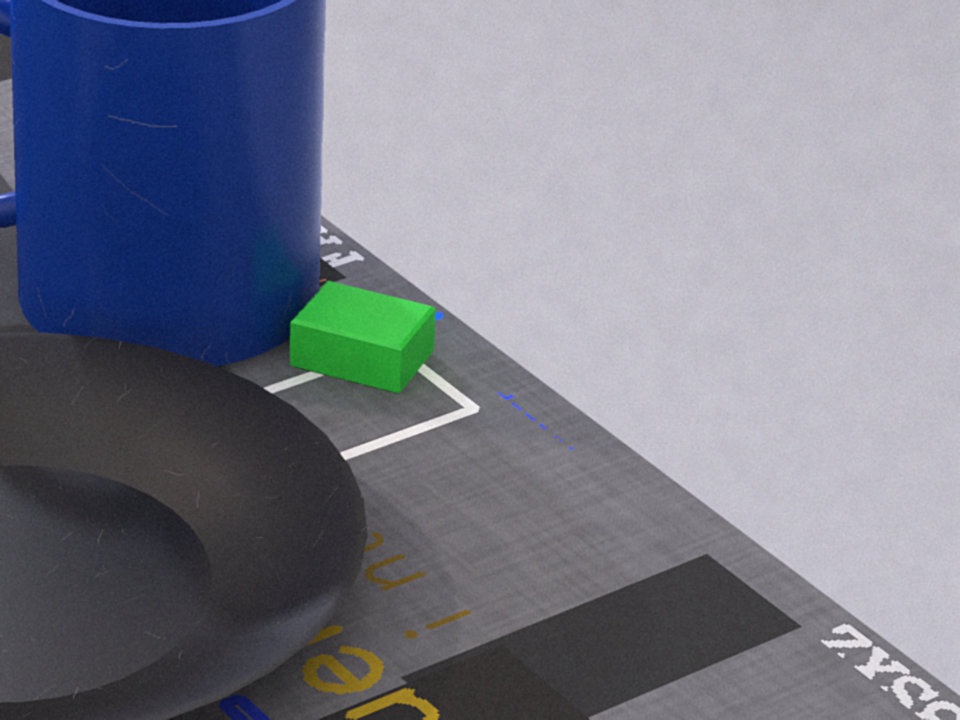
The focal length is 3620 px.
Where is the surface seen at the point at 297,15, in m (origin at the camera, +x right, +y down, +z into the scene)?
(-0.051, -0.096, 1.007)

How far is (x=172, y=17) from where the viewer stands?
108.1cm

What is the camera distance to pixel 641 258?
2.763 meters

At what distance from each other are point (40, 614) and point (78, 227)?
0.136m

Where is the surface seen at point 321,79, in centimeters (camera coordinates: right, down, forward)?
(-4.5, -8.0, 103.7)

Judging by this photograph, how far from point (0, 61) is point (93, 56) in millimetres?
219

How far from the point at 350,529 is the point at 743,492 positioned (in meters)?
1.567

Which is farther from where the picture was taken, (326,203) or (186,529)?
(326,203)

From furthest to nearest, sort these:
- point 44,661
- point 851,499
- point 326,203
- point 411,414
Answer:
1. point 326,203
2. point 851,499
3. point 411,414
4. point 44,661

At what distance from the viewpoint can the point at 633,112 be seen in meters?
2.964

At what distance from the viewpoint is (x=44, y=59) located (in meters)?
1.006

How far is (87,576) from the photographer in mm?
954

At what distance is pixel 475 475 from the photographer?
1009 mm

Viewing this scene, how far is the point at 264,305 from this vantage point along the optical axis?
1.046 m

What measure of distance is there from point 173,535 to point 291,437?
43 millimetres

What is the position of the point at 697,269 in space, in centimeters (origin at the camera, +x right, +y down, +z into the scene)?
(16.5, -6.9, 275.3)

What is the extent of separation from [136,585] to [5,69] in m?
0.303

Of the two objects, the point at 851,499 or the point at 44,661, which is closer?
the point at 44,661

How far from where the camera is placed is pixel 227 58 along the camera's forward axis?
39.21 inches

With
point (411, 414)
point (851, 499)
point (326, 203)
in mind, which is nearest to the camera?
point (411, 414)

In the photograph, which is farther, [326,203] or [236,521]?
[326,203]

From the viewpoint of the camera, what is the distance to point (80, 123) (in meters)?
1.008

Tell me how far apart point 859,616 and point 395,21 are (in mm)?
899
